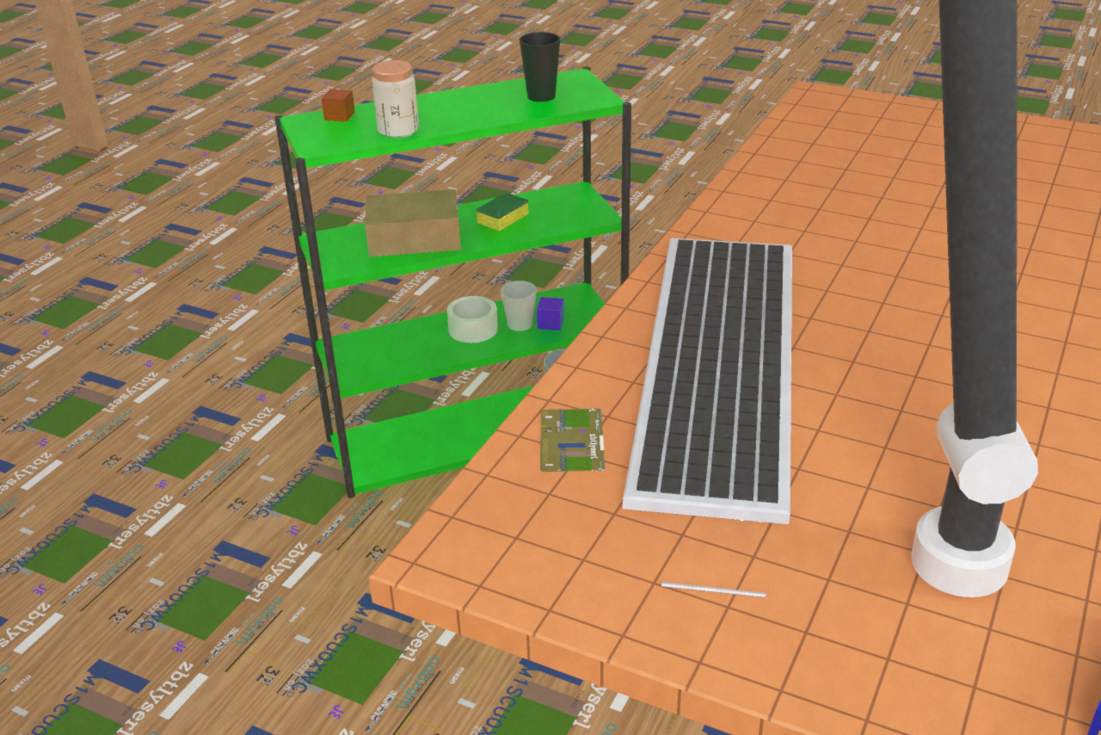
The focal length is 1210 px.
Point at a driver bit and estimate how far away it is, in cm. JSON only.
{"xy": [713, 589], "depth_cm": 88.3}
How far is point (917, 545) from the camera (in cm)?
88.5
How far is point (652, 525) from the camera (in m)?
0.946
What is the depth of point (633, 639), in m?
0.849
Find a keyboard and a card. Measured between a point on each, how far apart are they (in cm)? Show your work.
Keyboard: at (717, 386), depth: about 107.3 cm
Card: at (571, 440), depth: about 103.6 cm
Offset across the image: about 13.8 cm
Depth offset = 107.3 - 103.6 = 3.7 cm
Straight-line distance = sqrt(offset across the image^2 + depth offset^2) = sqrt(13.8^2 + 3.7^2) = 14.3 cm
